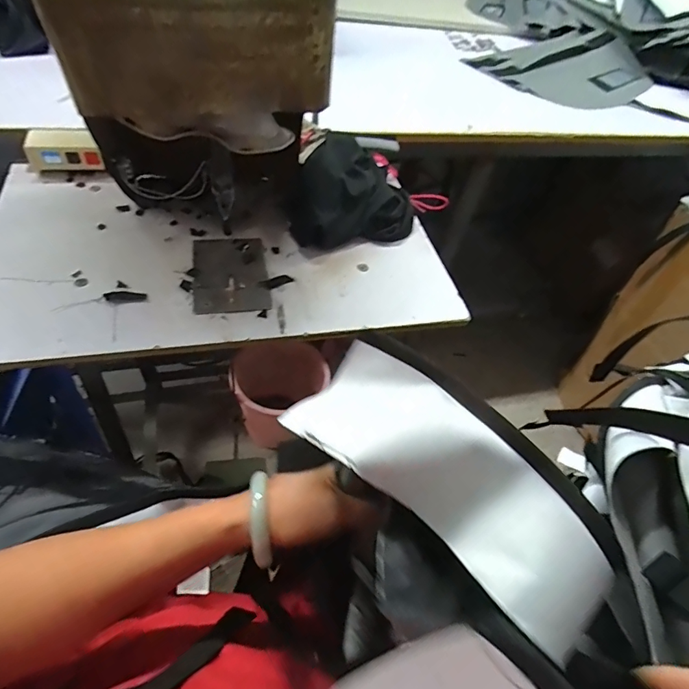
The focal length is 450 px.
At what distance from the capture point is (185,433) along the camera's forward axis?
1.145 metres

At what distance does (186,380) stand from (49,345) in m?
0.757

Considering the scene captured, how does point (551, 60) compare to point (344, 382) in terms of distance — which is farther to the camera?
point (551, 60)

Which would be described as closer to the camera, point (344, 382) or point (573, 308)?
point (344, 382)

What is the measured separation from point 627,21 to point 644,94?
234 millimetres

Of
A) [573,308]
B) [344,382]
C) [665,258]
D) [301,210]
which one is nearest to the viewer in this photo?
[344,382]

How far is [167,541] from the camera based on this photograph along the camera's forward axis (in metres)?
0.327

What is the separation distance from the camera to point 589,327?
1471 mm

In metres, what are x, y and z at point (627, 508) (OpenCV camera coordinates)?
(0.243, 0.141, 0.386)

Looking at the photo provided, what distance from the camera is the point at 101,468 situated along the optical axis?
551 millimetres

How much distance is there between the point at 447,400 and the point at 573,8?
142.2 cm

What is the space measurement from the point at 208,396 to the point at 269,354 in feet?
0.838

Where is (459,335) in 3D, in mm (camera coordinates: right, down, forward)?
(433, -36, 1697)

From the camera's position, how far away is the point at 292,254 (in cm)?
63.9

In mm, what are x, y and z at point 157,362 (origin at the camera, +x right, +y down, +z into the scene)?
(-466, 46, 1121)

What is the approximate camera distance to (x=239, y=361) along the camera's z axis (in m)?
1.050

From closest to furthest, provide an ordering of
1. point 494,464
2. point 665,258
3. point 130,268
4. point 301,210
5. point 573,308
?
point 494,464 < point 130,268 < point 301,210 < point 665,258 < point 573,308

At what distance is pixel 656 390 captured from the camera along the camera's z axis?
0.490 metres

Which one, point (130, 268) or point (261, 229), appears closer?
point (130, 268)

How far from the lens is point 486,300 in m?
1.630

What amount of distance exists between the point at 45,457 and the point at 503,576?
555mm

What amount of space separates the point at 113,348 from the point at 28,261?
0.646 feet

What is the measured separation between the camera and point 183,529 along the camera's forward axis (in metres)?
0.329
